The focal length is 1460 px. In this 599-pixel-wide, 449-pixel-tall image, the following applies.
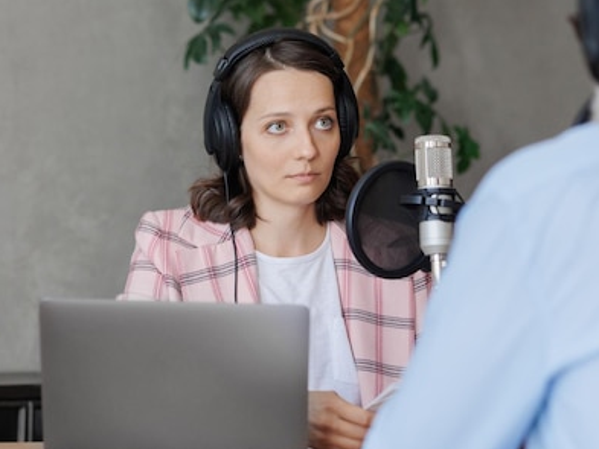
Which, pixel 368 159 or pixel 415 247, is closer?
pixel 415 247

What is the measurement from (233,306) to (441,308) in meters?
0.56

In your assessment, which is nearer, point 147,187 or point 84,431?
point 84,431

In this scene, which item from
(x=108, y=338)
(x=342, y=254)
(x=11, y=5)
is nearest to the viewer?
(x=108, y=338)

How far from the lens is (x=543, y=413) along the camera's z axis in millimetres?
1499

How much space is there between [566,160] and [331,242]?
1.47m

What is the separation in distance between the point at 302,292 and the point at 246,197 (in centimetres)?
24

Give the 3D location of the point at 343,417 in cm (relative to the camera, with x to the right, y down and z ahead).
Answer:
(7, 30, 228)

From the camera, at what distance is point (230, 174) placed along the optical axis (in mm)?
2889

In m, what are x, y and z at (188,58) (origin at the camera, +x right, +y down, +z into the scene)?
(-0.31, -0.46, 4.07)

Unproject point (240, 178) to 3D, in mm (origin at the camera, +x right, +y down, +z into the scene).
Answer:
(-118, -91, 2910)

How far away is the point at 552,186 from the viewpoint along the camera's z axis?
4.62 feet

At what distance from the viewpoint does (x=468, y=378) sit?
145 centimetres

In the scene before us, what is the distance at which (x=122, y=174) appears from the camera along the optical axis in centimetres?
426

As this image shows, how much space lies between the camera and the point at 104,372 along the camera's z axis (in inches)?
79.9

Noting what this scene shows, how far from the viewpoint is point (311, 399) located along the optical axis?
231 centimetres

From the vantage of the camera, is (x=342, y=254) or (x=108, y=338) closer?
(x=108, y=338)

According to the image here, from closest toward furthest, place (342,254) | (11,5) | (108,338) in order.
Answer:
(108,338), (342,254), (11,5)

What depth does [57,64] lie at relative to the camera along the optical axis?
4192 mm

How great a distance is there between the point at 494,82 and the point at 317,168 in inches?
82.6

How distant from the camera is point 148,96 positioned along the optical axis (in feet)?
14.1

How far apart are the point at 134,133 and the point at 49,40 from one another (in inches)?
14.2

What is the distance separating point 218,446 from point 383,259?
37cm
